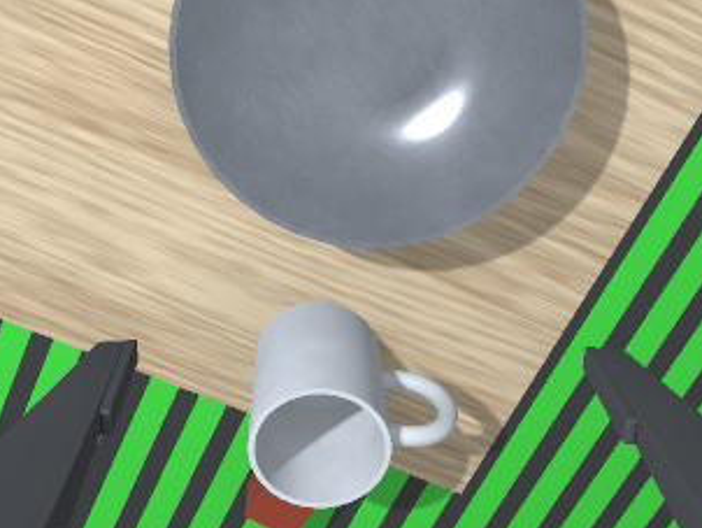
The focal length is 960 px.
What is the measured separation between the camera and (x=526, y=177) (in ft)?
1.42

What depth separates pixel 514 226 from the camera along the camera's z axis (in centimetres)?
50.4

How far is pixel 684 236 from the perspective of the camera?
510 millimetres

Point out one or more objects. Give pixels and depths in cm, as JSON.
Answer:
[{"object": "cube", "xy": [275, 510], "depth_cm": 53.9}, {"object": "bowl", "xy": [380, 40], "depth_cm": 45.4}, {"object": "mug", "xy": [331, 429], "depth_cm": 52.2}]

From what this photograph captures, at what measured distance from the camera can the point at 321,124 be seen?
0.47m

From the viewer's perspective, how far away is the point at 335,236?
44.3 centimetres

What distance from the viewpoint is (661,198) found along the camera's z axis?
501mm

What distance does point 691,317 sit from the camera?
53.2 centimetres

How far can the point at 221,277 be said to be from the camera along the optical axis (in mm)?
509
